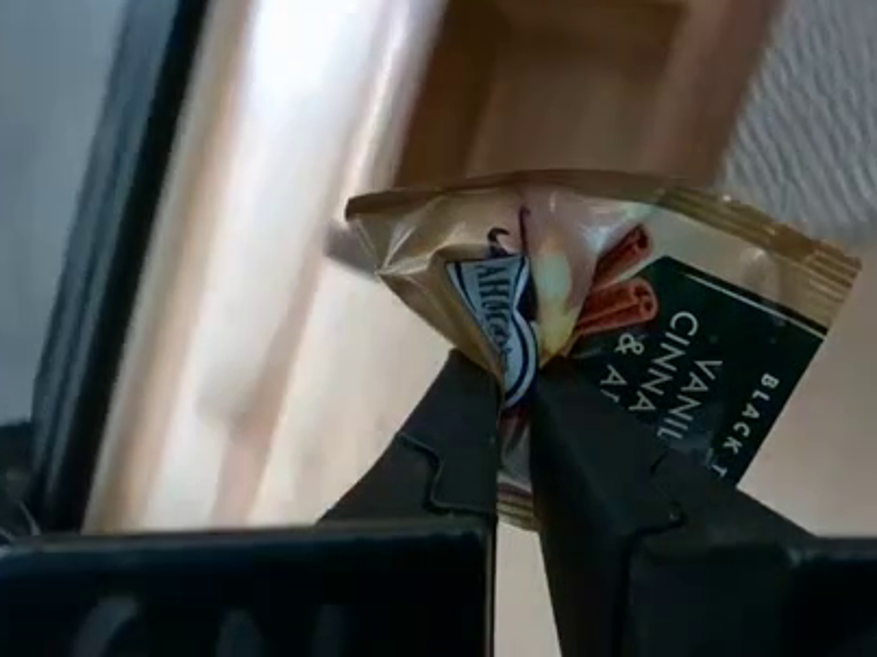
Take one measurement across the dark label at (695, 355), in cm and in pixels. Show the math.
Actual size ≈ 2.9 cm
Endpoints: (612, 306), (782, 407)
Size in pixels = √((782 − 612)² + (407 − 306)²) = 198 px
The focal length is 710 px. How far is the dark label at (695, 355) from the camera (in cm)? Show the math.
Depth = focal length × actual size ÷ size in pixels = 710 × 2.9 ÷ 198 = 10.4 cm
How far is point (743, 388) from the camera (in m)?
0.10
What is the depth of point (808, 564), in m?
0.04
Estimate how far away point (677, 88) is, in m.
0.15
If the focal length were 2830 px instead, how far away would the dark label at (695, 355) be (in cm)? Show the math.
Depth = focal length × actual size ÷ size in pixels = 2830 × 2.9 ÷ 198 = 41.4 cm
